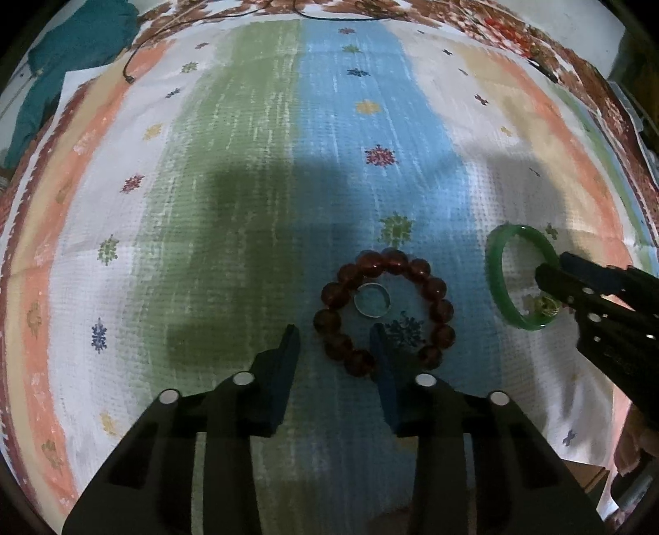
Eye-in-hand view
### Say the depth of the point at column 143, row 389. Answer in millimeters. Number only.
99

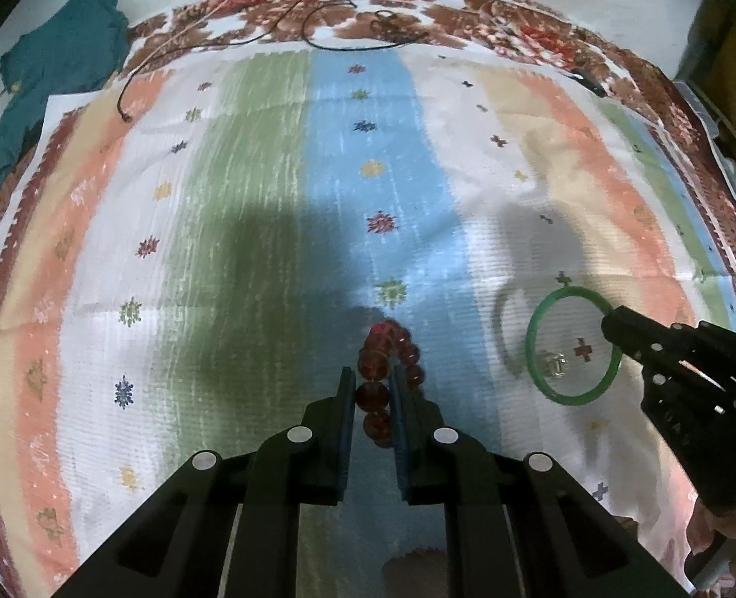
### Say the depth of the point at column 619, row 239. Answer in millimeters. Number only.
234

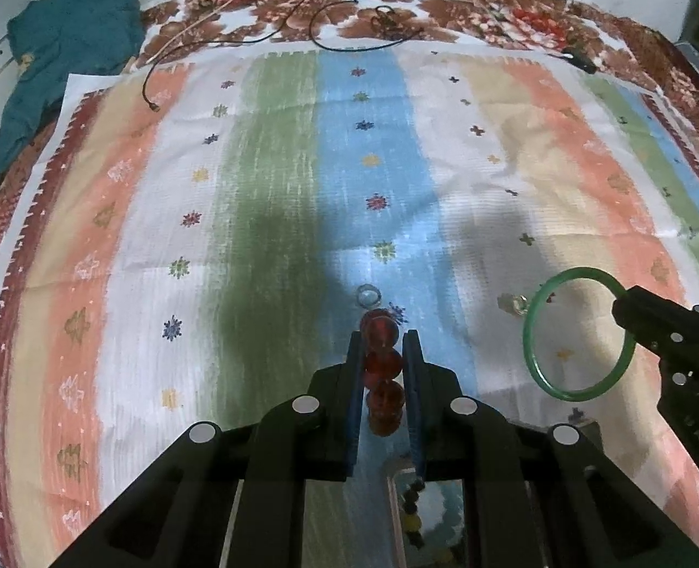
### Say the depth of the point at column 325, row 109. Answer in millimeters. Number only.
371

